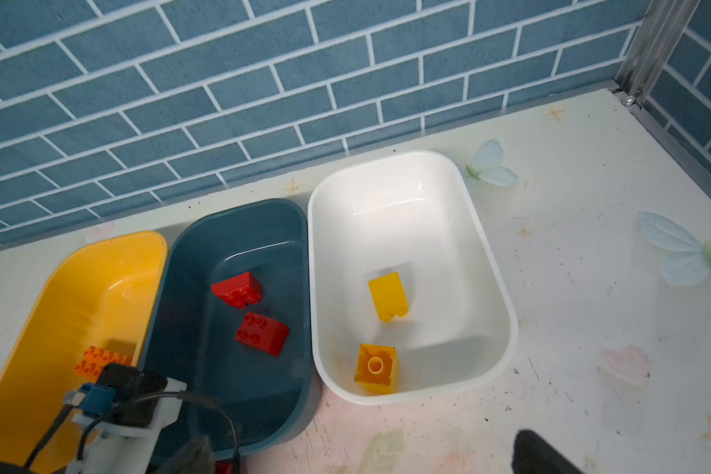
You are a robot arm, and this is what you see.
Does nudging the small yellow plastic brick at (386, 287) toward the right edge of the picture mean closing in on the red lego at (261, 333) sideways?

No.

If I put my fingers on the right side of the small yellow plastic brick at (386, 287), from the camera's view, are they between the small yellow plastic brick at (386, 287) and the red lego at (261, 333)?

No.

